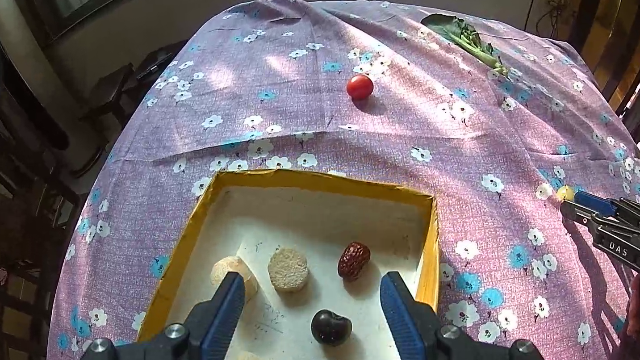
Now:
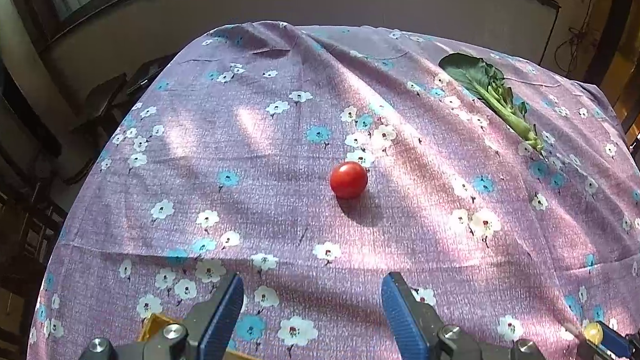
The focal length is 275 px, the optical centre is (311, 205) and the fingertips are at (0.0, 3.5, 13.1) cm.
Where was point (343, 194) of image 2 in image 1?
[357, 94]
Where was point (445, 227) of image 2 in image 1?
[434, 115]
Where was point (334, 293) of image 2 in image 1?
[359, 148]
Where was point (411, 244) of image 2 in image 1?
[409, 124]
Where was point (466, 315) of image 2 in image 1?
[456, 169]
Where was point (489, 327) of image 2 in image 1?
[474, 180]
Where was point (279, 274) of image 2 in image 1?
[317, 141]
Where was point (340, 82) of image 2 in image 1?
[345, 33]
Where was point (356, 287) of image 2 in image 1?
[374, 143]
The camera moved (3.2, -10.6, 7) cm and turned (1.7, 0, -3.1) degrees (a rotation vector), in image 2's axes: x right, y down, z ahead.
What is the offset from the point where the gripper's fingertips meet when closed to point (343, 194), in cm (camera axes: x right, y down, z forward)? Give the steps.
In image 1: (357, 94)
Lens distortion: too large to triangulate
Depth by eye ~ 23.0 cm
Right of the camera = (x - centre x) * depth / focal length = (343 - 311) * 23.0 / 275 = 2.7 cm
Down from the camera = (y - centre y) * depth / focal length = (194 - 205) * 23.0 / 275 = -0.9 cm
Offset = (right, down, depth) - fingertips = (2.7, -0.9, 23.0) - (0.0, 3.5, 13.1) = (2.7, -4.4, 9.9) cm
Between the fingers? no
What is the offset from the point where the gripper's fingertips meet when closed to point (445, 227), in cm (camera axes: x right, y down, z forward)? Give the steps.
In image 1: (434, 115)
Lens distortion: too large to triangulate
Depth by eye ~ 21.3 cm
Right of the camera ~ 11.4 cm
Down from the camera ~ 1.8 cm
Offset = (right, down, depth) - fingertips = (11.4, 1.8, 21.3) - (0.0, 3.5, 13.1) = (11.4, -1.7, 8.2) cm
Between the fingers? no
